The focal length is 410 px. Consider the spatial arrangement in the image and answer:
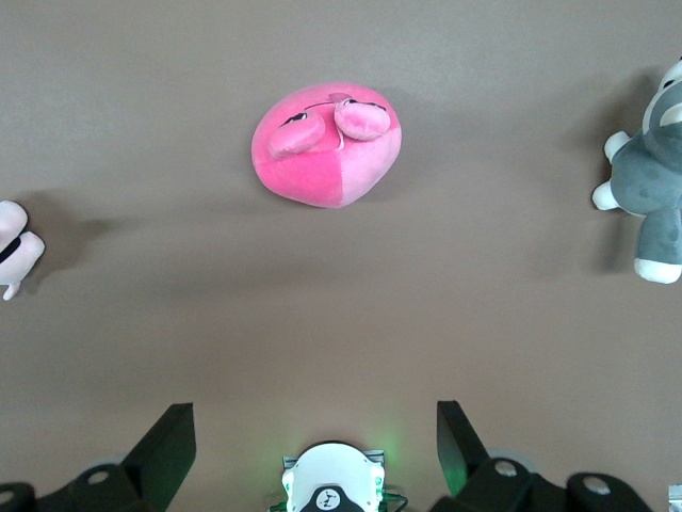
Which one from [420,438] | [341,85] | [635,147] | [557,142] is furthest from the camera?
[420,438]

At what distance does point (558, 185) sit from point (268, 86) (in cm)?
44.3

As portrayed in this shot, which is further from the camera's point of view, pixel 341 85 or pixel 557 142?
pixel 557 142

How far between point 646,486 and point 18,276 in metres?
1.152

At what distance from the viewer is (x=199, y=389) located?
71.7 centimetres

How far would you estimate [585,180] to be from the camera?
604 mm

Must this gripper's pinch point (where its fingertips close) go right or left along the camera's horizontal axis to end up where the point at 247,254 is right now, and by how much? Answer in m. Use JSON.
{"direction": "left", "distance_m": 0.138}

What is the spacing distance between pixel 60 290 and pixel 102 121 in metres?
0.284

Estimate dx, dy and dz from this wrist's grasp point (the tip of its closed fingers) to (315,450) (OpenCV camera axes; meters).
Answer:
(-0.039, 0.287, 0.575)

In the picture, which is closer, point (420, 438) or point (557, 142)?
point (557, 142)

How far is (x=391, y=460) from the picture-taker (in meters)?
0.764

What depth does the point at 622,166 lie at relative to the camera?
0.553 m

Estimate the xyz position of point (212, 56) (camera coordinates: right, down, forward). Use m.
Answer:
(-0.177, -0.273, 0.554)

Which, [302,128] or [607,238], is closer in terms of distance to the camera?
[302,128]

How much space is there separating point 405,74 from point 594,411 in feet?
2.165

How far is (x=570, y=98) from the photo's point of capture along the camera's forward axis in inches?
22.42

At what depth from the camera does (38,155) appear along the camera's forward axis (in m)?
0.594

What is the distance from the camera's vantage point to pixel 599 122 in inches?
22.79

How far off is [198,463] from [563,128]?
0.836m

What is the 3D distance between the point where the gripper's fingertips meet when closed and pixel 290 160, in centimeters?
34.1

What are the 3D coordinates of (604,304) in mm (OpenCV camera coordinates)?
(425, 76, 666)

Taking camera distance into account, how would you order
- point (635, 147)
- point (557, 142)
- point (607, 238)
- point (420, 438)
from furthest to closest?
point (420, 438) → point (607, 238) → point (557, 142) → point (635, 147)

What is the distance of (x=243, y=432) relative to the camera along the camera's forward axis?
2.442 feet

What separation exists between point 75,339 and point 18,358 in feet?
0.362

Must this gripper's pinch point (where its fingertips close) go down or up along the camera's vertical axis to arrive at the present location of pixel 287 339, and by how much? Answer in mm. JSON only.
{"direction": "down", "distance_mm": 77}

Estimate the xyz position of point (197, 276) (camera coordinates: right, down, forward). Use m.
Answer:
(-0.231, 0.030, 0.652)

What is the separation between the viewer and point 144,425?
2.429 feet
